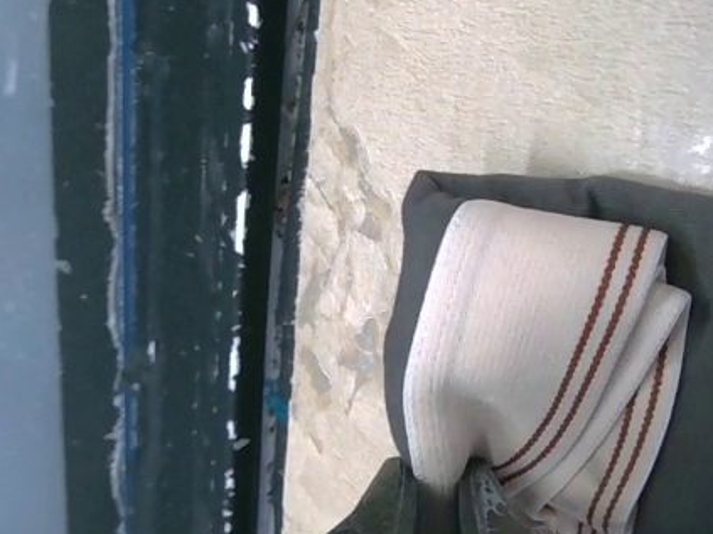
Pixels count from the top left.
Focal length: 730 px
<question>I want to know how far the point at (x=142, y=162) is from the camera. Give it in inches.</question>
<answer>9.7 in.</answer>
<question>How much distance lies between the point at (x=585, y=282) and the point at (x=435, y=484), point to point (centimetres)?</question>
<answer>4.2 cm</answer>
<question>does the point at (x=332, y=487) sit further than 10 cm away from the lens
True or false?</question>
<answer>true</answer>
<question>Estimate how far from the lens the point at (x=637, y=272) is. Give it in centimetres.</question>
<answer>Approximately 11.5 cm.</answer>
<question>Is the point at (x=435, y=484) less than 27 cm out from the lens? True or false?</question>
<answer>true</answer>
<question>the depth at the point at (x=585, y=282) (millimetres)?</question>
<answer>It's 117 mm away.</answer>
